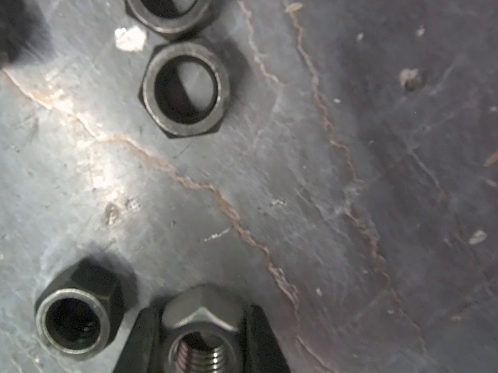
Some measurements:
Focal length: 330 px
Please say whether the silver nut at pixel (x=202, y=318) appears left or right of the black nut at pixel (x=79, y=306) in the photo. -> right
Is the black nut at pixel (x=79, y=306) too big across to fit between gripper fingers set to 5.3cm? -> No
